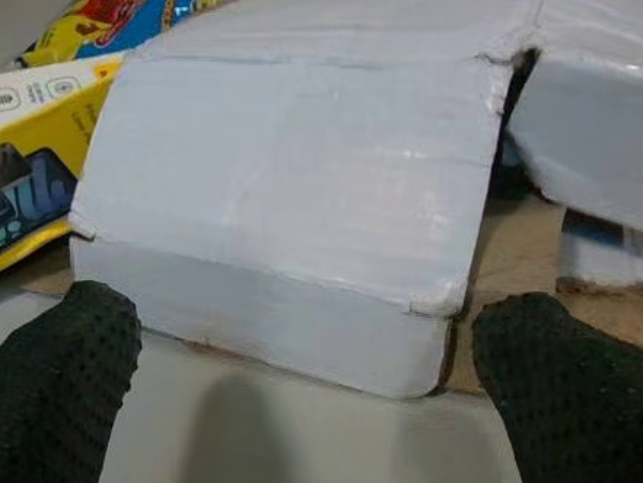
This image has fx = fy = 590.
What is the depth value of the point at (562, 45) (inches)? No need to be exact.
Roughly 5 in.
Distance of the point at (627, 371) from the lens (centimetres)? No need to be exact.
Its depth is about 7 cm.
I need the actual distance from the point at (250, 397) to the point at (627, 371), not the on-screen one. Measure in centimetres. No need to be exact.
Close to 8 cm.
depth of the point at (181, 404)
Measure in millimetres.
I'd say 134 mm.
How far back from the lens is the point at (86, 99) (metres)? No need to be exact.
I'd say 0.16 m.
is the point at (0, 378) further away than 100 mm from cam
no
